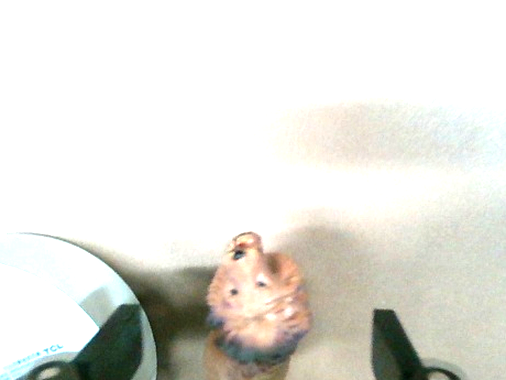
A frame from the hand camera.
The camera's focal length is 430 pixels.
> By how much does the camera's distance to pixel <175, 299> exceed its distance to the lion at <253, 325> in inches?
roughly 3.0 inches
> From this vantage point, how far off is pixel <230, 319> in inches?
roughly 4.7 inches
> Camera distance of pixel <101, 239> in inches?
roughly 7.6 inches
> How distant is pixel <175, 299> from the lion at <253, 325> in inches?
roughly 3.3 inches
